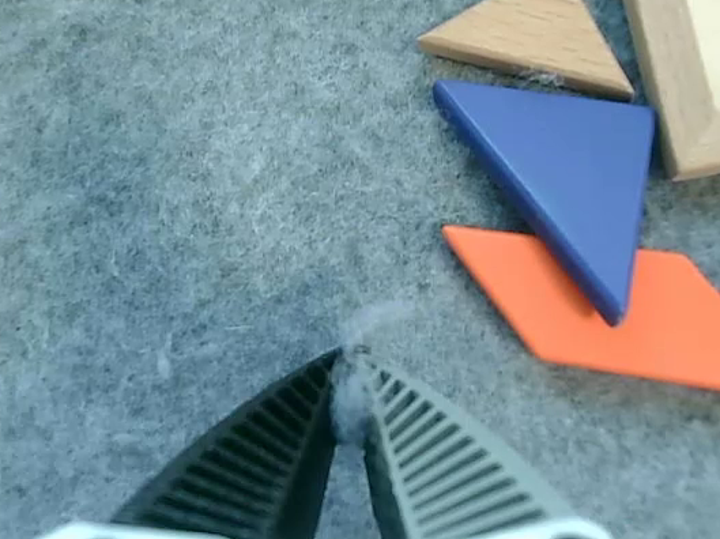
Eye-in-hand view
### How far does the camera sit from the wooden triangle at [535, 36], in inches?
Roughly 5.1 in from the viewpoint.

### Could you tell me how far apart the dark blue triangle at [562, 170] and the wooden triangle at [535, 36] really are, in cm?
About 3.1 cm, straight-line.

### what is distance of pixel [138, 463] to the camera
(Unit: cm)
Close to 15.2 cm.

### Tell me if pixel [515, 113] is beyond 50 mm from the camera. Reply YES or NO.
YES

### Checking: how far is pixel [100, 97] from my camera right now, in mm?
Its depth is about 169 mm.

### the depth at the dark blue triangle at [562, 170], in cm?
12.2 cm or so.

